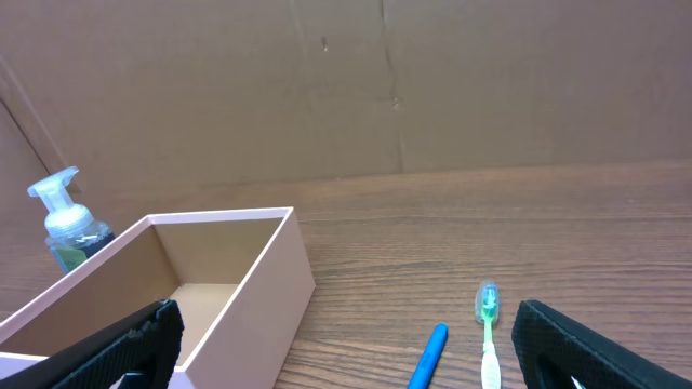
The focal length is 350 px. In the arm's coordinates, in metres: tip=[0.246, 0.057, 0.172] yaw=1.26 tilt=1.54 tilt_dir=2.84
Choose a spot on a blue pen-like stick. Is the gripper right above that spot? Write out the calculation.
Blue pen-like stick: pixel (428, 362)
Where the gripper would land: below the picture
Offset right in the picture: about 0.037 m
Offset up in the picture: about 0.118 m
Picture right, in the arm's axes = (cos(yaw), sin(yaw)) = (cos(1.26), sin(1.26)) = (0.306, 0.952)
Picture up, in the arm's axes = (-sin(yaw), cos(yaw)) = (-0.952, 0.306)
Move = offset right * picture right + offset up * picture up = 0.037 * (0.306, 0.952) + 0.118 * (-0.952, 0.306) = (-0.101, 0.071) m
New position = tip + move = (0.246, 0.057) + (-0.101, 0.071) = (0.145, 0.128) m
Distance to move = sqrt((-0.101)^2 + 0.071^2) = 0.123 m
Lined up (within 0.02 m)? 0.123 >= 0.02, so no
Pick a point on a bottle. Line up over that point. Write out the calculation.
Bottle: pixel (80, 233)
Where the gripper would land: below the picture
Offset right in the picture: about -0.318 m
Offset up in the picture: about 0.257 m
Picture right, in the arm's axes = (cos(yaw), sin(yaw)) = (cos(1.26), sin(1.26)) = (0.306, 0.952)
Picture up, in the arm's axes = (-sin(yaw), cos(yaw)) = (-0.952, 0.306)
Move = offset right * picture right + offset up * picture up = -0.318 * (0.306, 0.952) + 0.257 * (-0.952, 0.306) = (-0.342, -0.224) m
New position = tip + move = (0.246, 0.057) + (-0.342, -0.224) = (-0.096, -0.167) m
Distance to move = sqrt((-0.342)^2 + (-0.224)^2) = 0.409 m
Lined up before the move (within 0.02 m)? 0.409 >= 0.02, so no
